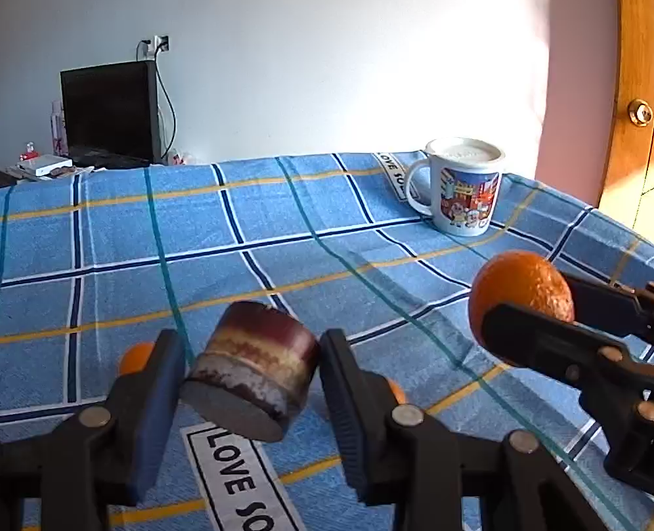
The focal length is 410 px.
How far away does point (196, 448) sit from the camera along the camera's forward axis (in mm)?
181

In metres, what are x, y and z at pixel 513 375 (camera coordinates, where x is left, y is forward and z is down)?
(-0.127, 0.242, 0.073)

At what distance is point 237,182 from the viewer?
41.8 centimetres

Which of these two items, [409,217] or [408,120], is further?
[408,120]

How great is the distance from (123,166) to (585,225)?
173.5 centimetres

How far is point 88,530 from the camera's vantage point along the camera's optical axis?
4.5 cm

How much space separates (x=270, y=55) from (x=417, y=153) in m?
0.96

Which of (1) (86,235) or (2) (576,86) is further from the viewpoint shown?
(2) (576,86)

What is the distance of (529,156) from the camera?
1.04 meters

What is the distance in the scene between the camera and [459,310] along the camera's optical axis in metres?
0.31

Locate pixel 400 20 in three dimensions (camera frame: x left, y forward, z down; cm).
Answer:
(-25.3, 103.6, -72.4)

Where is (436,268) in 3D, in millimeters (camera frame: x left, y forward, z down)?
(-107, 380, 3)

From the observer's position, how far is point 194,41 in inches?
54.00

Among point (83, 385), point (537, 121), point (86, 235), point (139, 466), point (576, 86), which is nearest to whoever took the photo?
point (139, 466)

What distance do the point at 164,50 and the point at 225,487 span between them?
5.810 feet

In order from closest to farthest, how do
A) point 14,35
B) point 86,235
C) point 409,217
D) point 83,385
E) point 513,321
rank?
point 513,321, point 83,385, point 86,235, point 409,217, point 14,35

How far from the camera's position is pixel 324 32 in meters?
1.15

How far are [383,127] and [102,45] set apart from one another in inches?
60.48

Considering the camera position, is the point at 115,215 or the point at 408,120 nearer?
the point at 115,215

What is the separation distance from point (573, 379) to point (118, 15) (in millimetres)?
2136

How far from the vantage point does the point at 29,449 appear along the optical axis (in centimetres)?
6.1

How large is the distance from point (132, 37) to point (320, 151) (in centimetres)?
110.9

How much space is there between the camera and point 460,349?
10.44 inches
